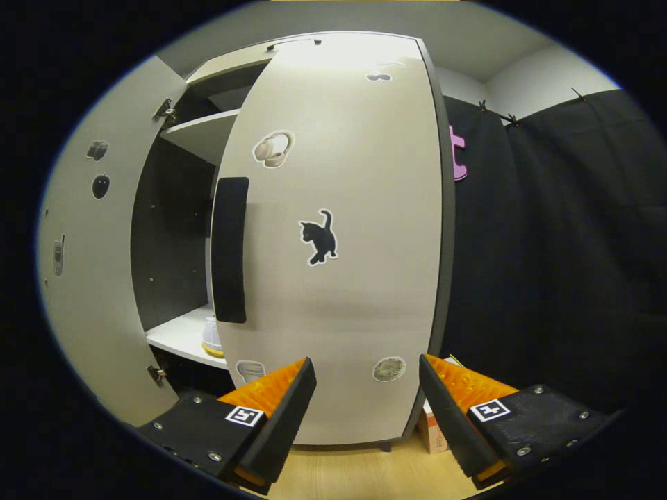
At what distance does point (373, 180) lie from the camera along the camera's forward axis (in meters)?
0.227

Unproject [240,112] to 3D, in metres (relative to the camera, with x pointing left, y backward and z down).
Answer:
(0.130, -0.216, -0.202)

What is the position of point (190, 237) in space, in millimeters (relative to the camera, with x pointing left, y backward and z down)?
(379, -488, -40)

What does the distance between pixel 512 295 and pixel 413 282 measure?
768 millimetres

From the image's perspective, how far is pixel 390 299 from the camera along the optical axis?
23.2cm

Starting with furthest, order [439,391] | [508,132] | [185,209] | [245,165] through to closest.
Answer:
[508,132] → [185,209] → [245,165] → [439,391]

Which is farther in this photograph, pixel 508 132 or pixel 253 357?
pixel 508 132

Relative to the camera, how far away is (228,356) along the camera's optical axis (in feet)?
0.736

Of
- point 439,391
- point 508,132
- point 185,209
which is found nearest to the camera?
point 439,391

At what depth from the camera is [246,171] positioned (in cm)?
21.7

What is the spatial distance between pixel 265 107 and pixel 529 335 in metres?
1.098

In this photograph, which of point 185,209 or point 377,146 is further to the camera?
point 185,209

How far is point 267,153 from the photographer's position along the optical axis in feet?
0.718

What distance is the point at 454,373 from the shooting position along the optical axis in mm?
95

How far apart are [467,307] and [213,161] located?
1030 millimetres

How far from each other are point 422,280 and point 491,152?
0.905 meters

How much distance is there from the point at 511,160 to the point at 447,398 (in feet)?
3.530

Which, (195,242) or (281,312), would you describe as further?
(195,242)

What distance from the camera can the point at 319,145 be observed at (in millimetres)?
223

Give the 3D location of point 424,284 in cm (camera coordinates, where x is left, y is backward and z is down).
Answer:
(-10.4, -23.5, 4.5)

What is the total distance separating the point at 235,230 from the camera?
0.582 ft

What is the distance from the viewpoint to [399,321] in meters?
0.234

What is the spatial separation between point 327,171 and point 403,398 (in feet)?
1.171
